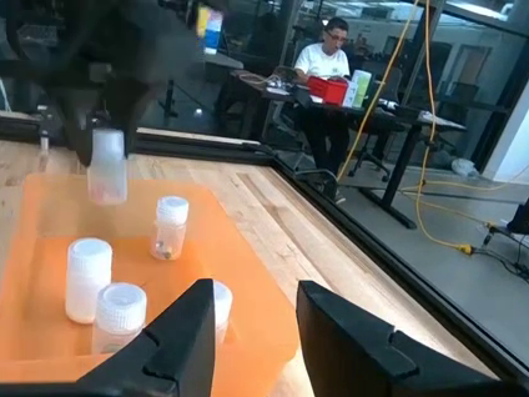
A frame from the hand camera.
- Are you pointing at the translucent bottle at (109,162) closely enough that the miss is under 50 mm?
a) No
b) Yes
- a)
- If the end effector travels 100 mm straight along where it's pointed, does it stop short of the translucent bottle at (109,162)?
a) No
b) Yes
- b)
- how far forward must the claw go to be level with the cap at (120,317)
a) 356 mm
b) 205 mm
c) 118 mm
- c)
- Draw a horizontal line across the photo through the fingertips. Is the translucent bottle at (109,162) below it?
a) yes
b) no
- b)
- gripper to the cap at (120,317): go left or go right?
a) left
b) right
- a)
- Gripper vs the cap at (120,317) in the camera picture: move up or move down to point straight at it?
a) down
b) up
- a)
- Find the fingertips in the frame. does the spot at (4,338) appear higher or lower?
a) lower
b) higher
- a)
